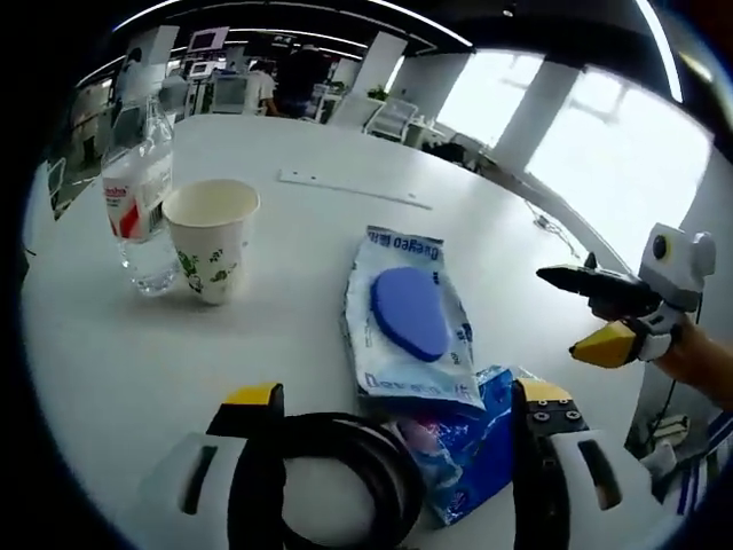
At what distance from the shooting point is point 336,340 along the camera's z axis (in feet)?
0.607

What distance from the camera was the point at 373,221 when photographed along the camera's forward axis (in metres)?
0.338

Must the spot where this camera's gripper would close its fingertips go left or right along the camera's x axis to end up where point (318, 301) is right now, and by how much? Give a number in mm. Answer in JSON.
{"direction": "left", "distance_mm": 58}

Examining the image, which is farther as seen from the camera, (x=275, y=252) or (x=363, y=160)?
(x=363, y=160)

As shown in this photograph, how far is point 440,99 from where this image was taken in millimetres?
3262

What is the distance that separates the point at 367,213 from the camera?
0.348 m

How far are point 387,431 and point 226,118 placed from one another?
0.931 meters

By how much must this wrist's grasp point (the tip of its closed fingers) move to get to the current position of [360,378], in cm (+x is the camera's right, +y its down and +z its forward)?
(-1.6, 1.2, 2.3)

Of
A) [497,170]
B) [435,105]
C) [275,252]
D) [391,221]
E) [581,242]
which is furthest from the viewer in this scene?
[435,105]

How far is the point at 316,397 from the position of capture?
14.7 centimetres

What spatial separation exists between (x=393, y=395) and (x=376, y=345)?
0.179 ft

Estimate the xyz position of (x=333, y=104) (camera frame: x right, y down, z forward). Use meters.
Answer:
(-0.651, -2.111, 2.274)

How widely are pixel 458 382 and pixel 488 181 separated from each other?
115.7 cm

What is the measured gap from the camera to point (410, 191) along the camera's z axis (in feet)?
1.587

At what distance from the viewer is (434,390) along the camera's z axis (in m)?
0.158

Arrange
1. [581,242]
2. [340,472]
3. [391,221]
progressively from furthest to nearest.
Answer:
[581,242]
[391,221]
[340,472]

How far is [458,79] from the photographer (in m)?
2.905

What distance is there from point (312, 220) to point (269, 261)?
9.4 cm

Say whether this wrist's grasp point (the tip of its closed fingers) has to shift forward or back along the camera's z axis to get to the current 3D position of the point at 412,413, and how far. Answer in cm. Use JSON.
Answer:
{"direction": "forward", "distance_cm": 2.2}

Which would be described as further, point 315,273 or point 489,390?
point 315,273

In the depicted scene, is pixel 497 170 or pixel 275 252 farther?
pixel 497 170

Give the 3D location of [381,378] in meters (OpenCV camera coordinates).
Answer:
(-0.004, 0.066, 0.156)

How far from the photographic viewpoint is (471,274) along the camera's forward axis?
33.7 cm

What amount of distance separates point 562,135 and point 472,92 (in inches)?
74.50

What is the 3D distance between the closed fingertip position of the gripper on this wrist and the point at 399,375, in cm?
4.7

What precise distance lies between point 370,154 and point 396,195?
0.260m

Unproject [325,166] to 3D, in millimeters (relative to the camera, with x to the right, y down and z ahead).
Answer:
(-124, -228, 431)
